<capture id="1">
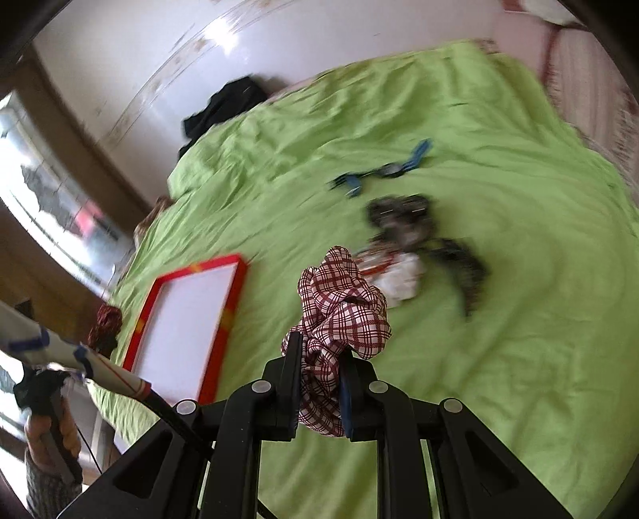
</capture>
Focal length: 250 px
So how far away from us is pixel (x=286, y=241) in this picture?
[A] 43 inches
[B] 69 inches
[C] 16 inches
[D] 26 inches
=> C
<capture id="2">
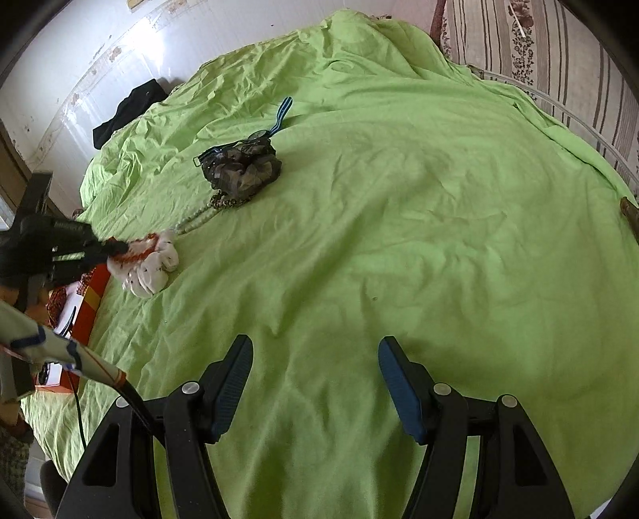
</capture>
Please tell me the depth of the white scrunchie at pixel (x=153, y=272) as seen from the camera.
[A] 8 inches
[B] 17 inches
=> A
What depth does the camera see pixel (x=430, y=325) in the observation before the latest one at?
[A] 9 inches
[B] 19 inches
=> A
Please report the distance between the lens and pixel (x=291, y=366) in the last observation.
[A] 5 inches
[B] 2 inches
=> A
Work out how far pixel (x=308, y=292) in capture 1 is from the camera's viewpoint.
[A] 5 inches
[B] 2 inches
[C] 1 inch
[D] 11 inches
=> A
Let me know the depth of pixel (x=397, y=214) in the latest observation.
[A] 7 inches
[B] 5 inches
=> A
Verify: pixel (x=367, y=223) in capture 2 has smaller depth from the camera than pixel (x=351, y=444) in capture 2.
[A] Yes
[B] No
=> B
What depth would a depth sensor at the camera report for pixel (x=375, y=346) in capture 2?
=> 5 inches
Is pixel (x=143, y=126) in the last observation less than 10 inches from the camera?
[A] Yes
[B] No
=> B
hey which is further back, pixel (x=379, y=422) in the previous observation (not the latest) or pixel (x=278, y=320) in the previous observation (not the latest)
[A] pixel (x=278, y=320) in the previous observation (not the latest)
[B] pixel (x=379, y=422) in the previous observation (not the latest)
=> A
